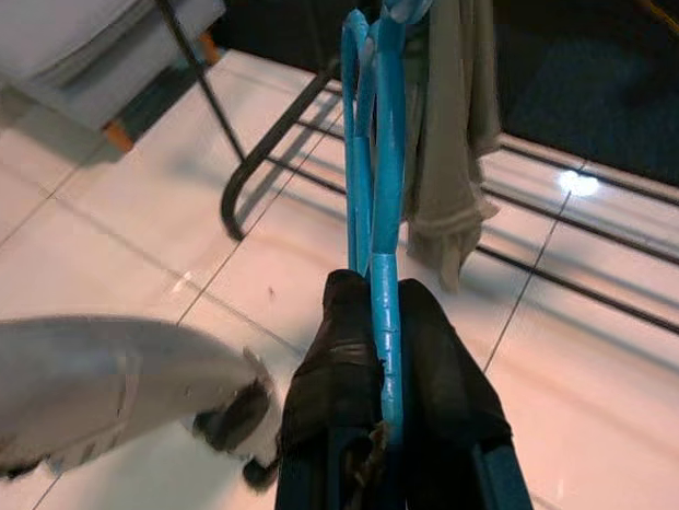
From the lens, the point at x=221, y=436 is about 0.44 meters away.
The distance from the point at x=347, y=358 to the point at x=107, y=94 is 1.02 meters.
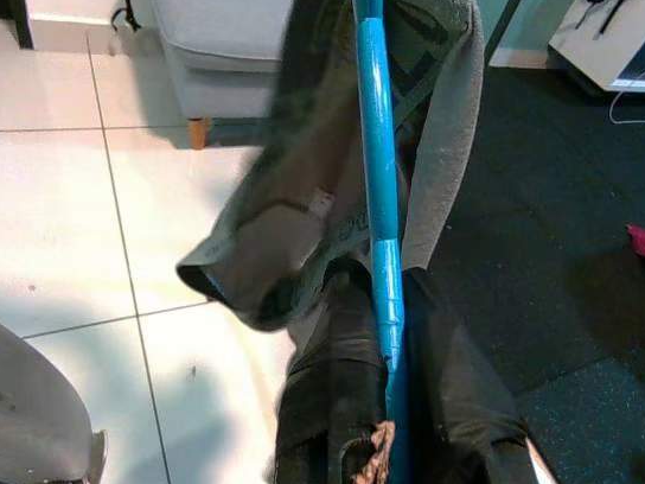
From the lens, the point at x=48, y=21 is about 1.21 meters away.
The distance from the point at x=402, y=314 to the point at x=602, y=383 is 1.09 meters.
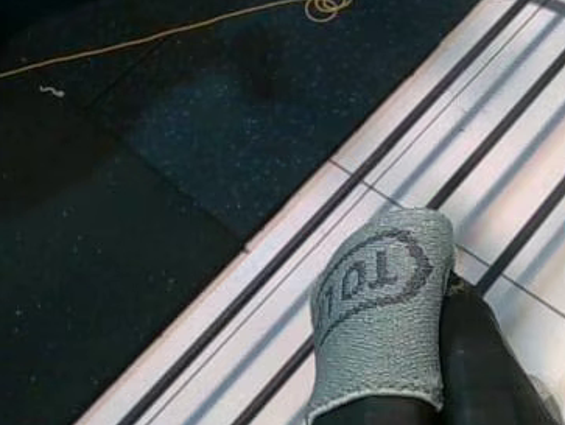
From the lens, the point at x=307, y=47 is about 1.03 meters away.
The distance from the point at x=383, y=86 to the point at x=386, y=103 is 0.03 meters.
